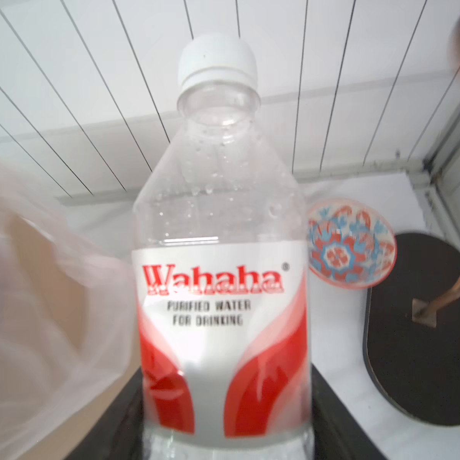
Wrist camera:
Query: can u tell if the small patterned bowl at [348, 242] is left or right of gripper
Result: Right.
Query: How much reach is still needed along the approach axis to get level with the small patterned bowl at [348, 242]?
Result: 11.1 in.
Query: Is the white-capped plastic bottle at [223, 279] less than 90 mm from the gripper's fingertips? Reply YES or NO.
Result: YES.
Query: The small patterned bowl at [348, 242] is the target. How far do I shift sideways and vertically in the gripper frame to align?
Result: 7.1 in to the right, 4.1 in down.
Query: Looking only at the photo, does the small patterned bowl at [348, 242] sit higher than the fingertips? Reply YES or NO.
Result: YES.
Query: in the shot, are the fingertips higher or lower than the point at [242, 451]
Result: Higher.
